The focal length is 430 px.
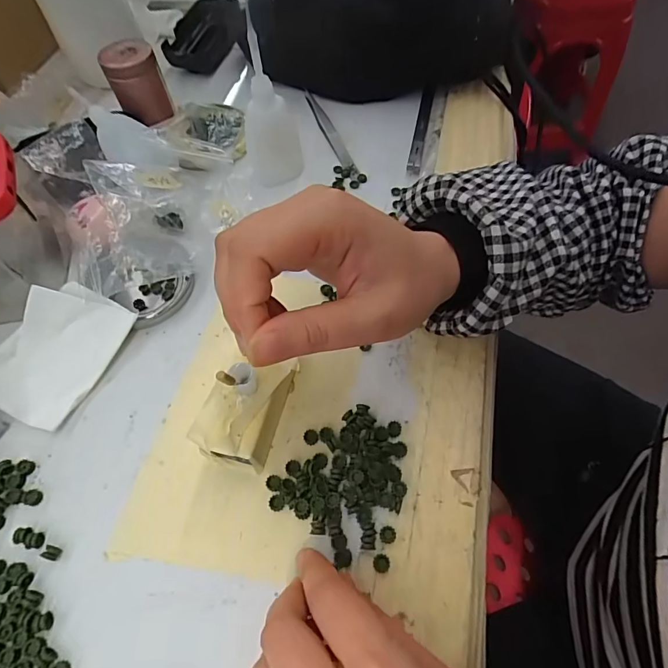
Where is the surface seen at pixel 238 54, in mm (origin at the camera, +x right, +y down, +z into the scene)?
(-101, -298, 467)

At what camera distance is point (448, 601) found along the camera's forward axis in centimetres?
21.7

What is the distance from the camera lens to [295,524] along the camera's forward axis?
238 mm

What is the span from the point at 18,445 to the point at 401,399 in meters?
0.238

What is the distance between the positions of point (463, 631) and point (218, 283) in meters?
0.204

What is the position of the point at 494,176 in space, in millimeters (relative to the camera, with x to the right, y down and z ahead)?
(109, -107, 292)

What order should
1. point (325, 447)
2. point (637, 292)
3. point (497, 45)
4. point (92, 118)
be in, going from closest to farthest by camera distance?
1. point (325, 447)
2. point (637, 292)
3. point (92, 118)
4. point (497, 45)

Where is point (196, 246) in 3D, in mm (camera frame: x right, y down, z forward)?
(-104, -67, 334)

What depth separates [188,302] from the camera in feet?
1.027

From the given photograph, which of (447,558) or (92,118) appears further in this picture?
(92,118)

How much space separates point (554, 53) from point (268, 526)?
4.848 ft

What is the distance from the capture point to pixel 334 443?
25.7 cm

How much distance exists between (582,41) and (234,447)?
155.0 cm

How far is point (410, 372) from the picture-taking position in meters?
0.280

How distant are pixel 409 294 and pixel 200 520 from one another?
0.561 ft

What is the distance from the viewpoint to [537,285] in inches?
9.74

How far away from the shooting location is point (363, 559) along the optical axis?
22.9 cm

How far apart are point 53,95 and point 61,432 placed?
365mm

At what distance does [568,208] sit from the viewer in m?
0.282

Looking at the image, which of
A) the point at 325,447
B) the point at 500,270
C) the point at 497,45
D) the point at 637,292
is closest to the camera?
the point at 500,270

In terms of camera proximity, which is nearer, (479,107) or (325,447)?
(325,447)

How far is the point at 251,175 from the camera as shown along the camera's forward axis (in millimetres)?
365

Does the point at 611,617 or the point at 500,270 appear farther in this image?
the point at 611,617
